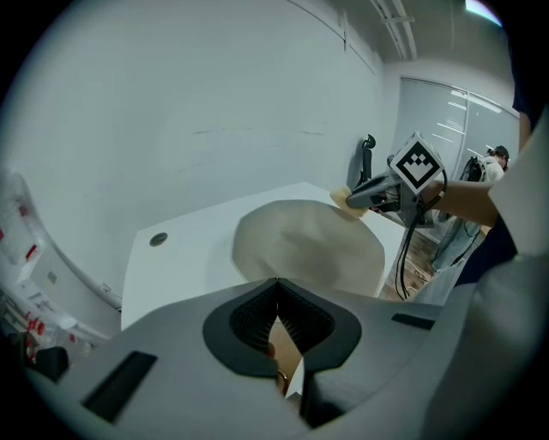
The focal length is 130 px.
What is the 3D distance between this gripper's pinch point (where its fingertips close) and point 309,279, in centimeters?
18.7

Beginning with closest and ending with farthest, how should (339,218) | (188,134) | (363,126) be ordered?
(339,218) → (188,134) → (363,126)

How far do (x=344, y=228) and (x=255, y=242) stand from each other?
0.237 metres

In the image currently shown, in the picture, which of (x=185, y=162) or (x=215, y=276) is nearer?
(x=215, y=276)

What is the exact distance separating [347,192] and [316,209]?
4.50 inches

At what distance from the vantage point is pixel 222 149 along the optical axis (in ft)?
2.051

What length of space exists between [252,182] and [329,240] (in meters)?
0.634

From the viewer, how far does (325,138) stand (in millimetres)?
1031

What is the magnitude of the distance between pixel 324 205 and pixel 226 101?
69.9cm

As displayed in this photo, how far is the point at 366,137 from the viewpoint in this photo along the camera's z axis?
1459 mm

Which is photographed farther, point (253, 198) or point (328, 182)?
point (328, 182)

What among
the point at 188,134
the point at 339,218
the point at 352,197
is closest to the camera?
the point at 352,197

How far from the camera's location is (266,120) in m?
0.682

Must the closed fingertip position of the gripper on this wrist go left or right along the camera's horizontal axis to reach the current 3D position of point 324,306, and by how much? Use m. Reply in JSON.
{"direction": "right", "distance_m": 0.020}

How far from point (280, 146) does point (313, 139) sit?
349mm

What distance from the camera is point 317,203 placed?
1.207ft

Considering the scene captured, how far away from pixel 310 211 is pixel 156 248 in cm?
49.4

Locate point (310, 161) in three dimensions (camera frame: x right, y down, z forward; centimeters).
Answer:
(30.6, -48.7, 104.0)

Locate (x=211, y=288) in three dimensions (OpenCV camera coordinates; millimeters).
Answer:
(-139, 156, 251)

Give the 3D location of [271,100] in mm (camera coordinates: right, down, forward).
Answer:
(-18, -717, 630)

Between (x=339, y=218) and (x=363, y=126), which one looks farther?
(x=363, y=126)

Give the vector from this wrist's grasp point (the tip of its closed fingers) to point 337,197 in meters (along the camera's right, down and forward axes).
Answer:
(0.136, -0.101, 0.168)

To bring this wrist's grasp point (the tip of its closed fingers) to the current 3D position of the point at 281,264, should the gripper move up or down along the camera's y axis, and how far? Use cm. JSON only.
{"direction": "down", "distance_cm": 5.9}

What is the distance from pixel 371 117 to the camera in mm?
1332

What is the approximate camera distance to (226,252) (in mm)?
338

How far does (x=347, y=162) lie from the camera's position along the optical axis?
1.433 m

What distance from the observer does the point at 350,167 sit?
1.516 meters
